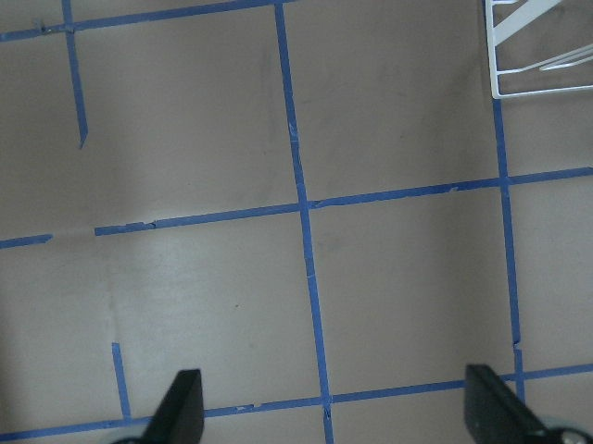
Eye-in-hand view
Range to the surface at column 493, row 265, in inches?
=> Roughly 20.4 in
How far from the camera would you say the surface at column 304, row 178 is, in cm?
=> Roughly 51.1 cm
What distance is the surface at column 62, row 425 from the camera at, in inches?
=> Roughly 21.1 in
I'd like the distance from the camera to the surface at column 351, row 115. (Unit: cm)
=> Roughly 50.5 cm
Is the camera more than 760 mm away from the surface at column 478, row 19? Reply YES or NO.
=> NO
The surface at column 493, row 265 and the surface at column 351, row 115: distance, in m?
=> Roughly 0.249 m
